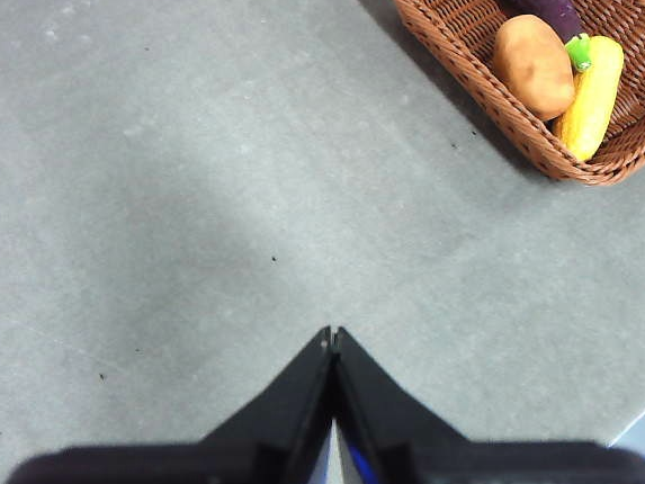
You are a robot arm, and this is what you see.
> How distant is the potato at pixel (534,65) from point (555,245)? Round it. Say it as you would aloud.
fifteen centimetres
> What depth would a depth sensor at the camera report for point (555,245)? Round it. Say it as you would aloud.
forty-two centimetres
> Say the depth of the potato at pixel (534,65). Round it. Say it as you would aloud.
forty-two centimetres
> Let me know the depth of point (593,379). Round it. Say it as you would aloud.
thirty-eight centimetres
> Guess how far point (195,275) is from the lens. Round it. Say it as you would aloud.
forty centimetres
